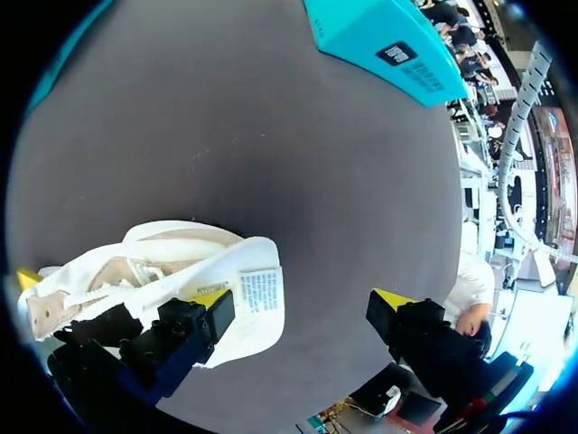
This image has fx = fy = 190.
<question>Can you see whether the point at <251, 97> or the point at <384, 239> is farther from the camera?</question>
<answer>The point at <384, 239>.</answer>
<question>Find the depth of the point at <371, 226>. (in inches)</question>
<answer>9.9 inches.</answer>
<question>is the point at <178, 266> nearer to camera compared to the point at <259, 73></question>
<answer>Yes.</answer>
<question>Does the point at <169, 116> lie beyond 9 inches of the camera?</question>
<answer>No.</answer>
<question>If you stretched a string from the point at <178, 266> straight to the point at <384, 239>, how long would it be, in inches?</question>
<answer>10.4 inches.</answer>
<question>Tell me how far into the scene the point at <160, 101> sits, measured from the camera. (in inches)</question>
<answer>4.4 inches.</answer>
<question>Straight-line distance, the point at <169, 116> to the point at <251, 97>, in inches?</question>
<answer>3.3 inches.</answer>
